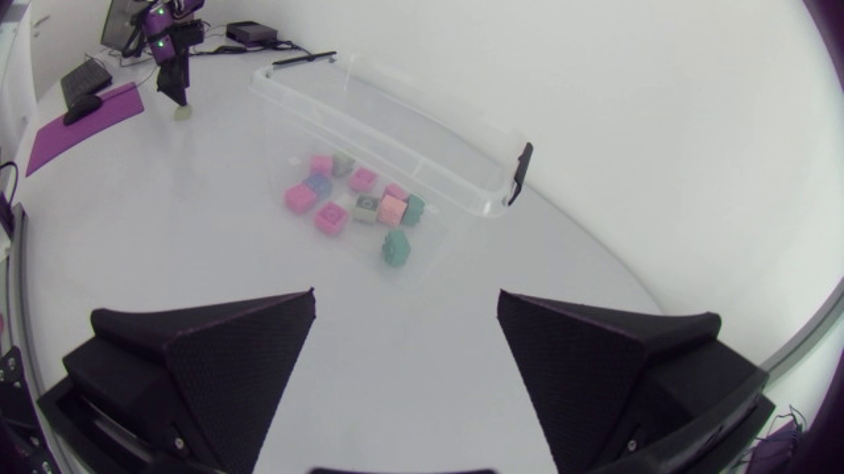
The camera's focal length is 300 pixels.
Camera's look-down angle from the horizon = 44 deg
